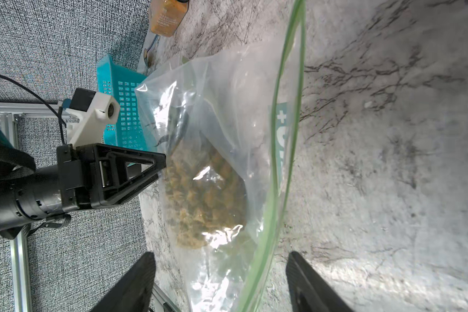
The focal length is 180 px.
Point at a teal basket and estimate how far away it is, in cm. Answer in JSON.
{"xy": [119, 80], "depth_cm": 40.7}
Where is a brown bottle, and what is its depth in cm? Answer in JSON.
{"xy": [168, 11], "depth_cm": 30.4}
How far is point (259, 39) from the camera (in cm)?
19.9
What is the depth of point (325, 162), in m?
0.158
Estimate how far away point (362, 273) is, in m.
0.144
